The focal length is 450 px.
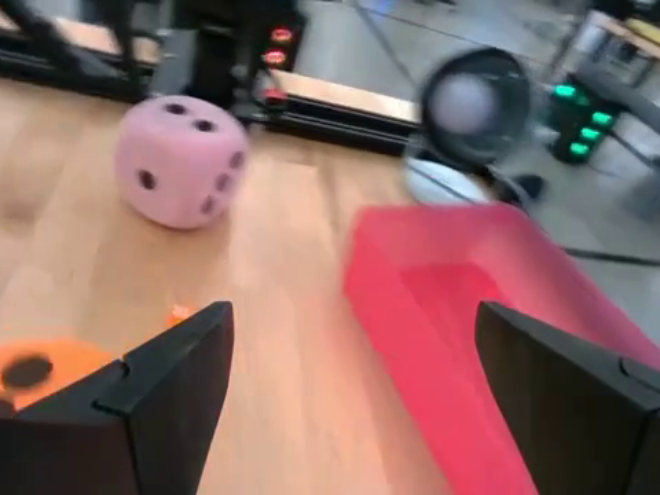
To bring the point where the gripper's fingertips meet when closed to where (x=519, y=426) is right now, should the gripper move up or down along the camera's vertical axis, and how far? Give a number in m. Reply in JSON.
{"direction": "down", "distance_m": 0.018}

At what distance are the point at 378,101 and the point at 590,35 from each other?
11.901 feet

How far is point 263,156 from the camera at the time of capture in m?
0.480

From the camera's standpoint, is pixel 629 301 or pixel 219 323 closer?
pixel 219 323

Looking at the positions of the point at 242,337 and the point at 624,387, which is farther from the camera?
the point at 242,337

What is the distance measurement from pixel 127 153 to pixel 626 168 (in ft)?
11.768

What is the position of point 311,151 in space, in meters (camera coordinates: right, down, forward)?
(-0.022, -0.111, 0.519)

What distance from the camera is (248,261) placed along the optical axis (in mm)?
358

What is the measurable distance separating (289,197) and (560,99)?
3231 mm

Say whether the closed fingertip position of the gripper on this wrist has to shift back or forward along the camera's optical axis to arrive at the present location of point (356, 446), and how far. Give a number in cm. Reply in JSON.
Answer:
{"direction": "forward", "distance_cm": 16.2}

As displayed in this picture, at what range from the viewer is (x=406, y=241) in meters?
0.392

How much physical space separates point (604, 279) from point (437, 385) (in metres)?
2.296

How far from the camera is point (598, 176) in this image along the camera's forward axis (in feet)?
10.442

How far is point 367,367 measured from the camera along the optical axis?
1.043 feet

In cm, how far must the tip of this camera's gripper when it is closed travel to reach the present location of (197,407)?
4.4

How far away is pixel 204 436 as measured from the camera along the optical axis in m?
0.086

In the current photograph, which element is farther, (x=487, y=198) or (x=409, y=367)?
(x=487, y=198)

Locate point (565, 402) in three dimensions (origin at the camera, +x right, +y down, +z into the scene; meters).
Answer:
(0.040, 0.026, 0.076)

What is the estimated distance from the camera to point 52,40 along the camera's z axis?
16.74 inches

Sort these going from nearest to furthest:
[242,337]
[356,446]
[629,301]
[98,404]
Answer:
[98,404], [356,446], [242,337], [629,301]

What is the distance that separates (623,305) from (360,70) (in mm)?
2054

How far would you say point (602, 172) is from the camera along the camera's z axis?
323.2 cm

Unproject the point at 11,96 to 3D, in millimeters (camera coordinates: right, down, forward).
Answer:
(-308, -146, 420)

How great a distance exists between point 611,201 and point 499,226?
300.4 cm

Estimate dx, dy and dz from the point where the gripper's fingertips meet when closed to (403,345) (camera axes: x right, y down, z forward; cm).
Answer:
(4.1, 4.7, 18.7)

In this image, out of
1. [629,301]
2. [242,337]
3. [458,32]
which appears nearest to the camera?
[242,337]

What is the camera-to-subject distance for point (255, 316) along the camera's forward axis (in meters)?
0.320
